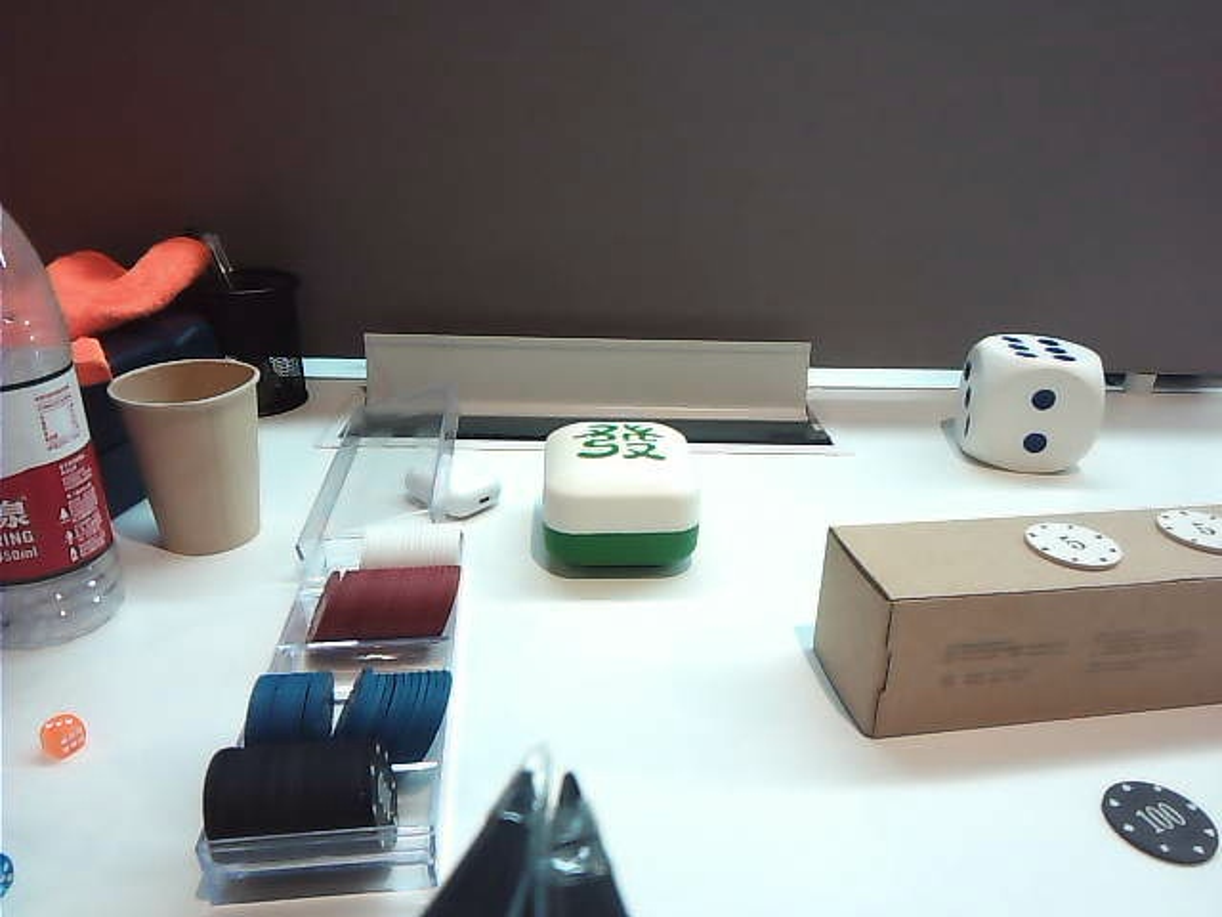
**Of the bottle and the paper cup, which one is farther from the camera?
1: the paper cup 2: the bottle**
1

**Along whichever side is longest, how long is the paper cup?
1: 11 cm 2: 19 cm 3: 32 cm**
1

**Length of the straight line joining the bottle near x=44, y=480 and the large die near x=1032, y=402?
1: 58 cm 2: 27 cm 3: 276 cm 4: 127 cm**
1

**How far from the camera would you say the large die is?
1: 93 cm 2: 60 cm 3: 144 cm**
2

